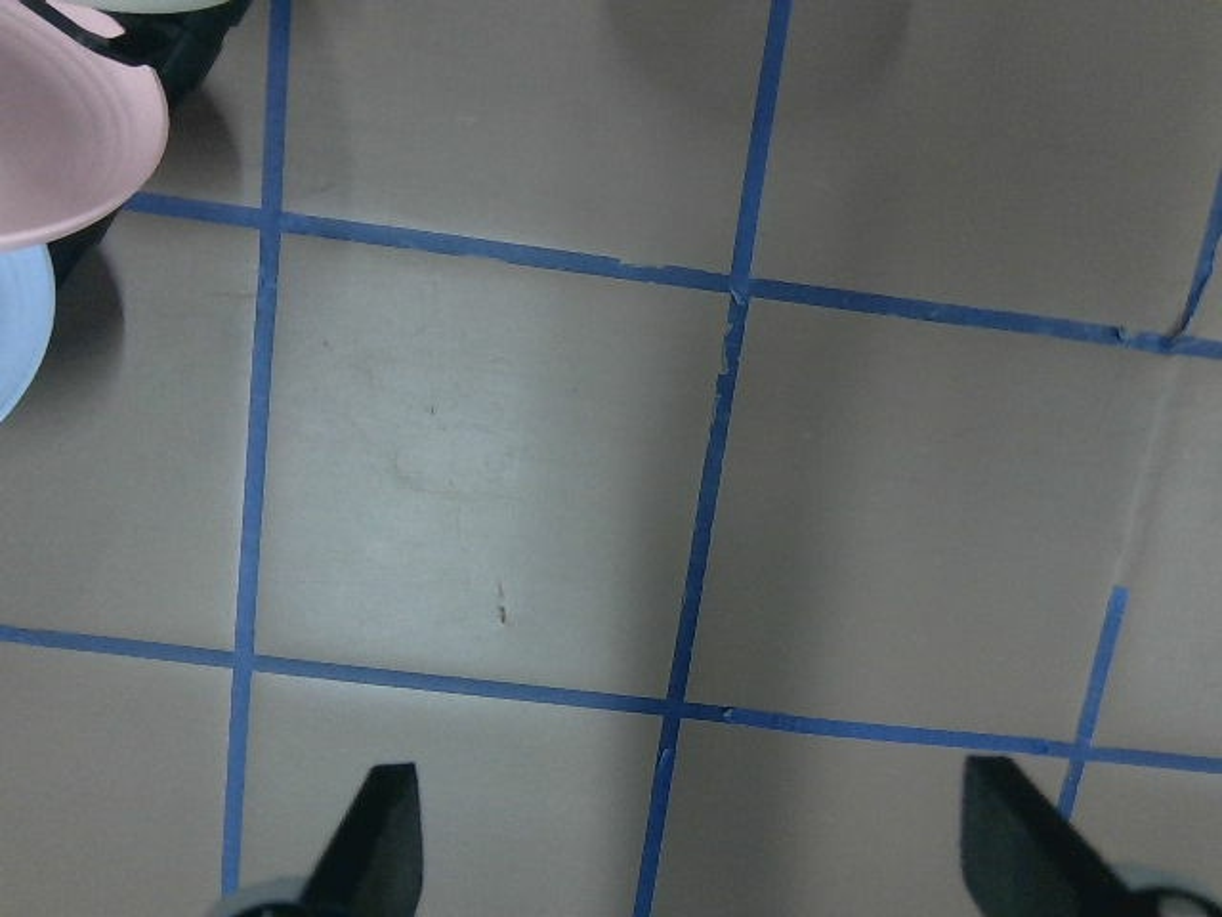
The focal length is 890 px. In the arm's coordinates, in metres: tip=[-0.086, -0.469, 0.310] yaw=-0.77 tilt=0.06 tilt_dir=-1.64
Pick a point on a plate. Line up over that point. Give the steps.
Plate: at (83, 115)
Going straight down, the gripper lands at: (619, 474)
Offset right in the image ≈ -0.239 m
Offset up in the image ≈ 0.179 m
Image right, in the arm's axes = (cos(yaw), sin(yaw)) = (cos(-0.77), sin(-0.77)) = (0.718, -0.696)
Image up, in the arm's axes = (-sin(yaw), cos(yaw)) = (0.696, 0.718)
Move = offset right * image right + offset up * image up = -0.239 * (0.718, -0.696) + 0.179 * (0.696, 0.718) = (-0.047, 0.295) m
New position = tip + move = (-0.086, -0.469) + (-0.047, 0.295) = (-0.133, -0.174) m
Distance to move = sqrt((-0.047)^2 + 0.295^2) = 0.299 m
Lined up to begin with (within 0.02 m)? 0.299 >= 0.02, so no
